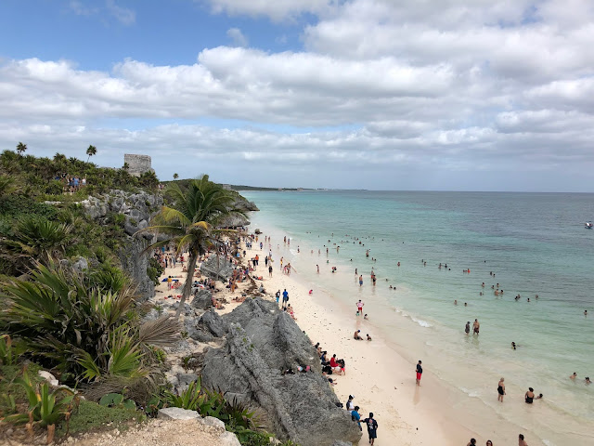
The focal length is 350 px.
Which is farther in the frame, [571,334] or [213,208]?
[571,334]

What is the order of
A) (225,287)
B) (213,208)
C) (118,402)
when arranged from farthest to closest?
(225,287) → (213,208) → (118,402)

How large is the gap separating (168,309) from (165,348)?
651 cm

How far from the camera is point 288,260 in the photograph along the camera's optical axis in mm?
41219

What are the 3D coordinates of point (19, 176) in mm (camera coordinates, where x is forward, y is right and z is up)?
(17547, -13745, 2318)

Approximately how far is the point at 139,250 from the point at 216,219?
28.0ft

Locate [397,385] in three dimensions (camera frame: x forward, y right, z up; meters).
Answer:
(15.31, 4.35, -6.99)

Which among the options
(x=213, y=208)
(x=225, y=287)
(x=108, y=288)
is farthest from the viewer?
(x=225, y=287)

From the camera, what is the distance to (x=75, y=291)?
242 inches

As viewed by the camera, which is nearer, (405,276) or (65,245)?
(65,245)

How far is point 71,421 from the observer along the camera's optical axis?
180 inches

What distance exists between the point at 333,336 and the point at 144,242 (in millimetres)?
11938

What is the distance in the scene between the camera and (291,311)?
22.6m

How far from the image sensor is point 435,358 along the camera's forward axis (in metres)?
17.8

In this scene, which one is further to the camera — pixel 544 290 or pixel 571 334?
pixel 544 290

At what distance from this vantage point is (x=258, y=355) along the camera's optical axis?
1177 centimetres

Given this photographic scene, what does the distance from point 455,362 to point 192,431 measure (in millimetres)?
16027

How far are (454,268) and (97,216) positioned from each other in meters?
33.8

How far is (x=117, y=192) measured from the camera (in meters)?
22.2

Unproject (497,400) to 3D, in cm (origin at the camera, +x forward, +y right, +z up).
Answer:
(1440, 815, -717)

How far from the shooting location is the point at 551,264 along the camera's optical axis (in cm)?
4122

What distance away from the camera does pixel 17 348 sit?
5.23m

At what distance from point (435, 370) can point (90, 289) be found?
50.4 feet
